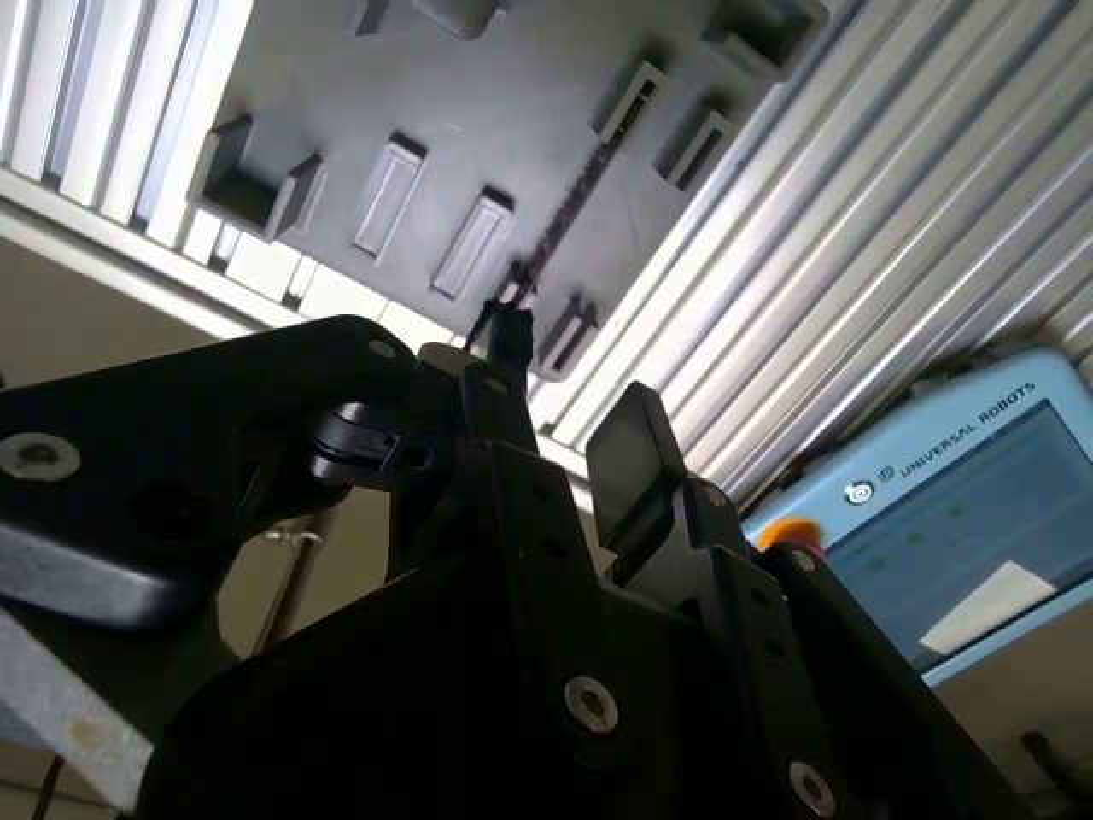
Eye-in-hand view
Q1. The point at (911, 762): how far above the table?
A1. It's 29.0 cm up.

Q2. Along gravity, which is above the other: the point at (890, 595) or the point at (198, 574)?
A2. It's the point at (198, 574).

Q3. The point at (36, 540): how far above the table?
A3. Its height is 29.0 cm.

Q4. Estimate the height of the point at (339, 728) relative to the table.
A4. It's 29.9 cm up.

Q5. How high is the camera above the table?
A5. The camera is at 33.5 cm.

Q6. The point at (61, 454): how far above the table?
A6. Its height is 28.1 cm.

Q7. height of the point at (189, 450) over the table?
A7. It's 27.4 cm up.

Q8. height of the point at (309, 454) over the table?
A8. Its height is 25.5 cm.

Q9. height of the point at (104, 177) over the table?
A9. It's 0.0 cm up.

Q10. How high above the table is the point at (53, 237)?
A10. Its height is 0.0 cm.

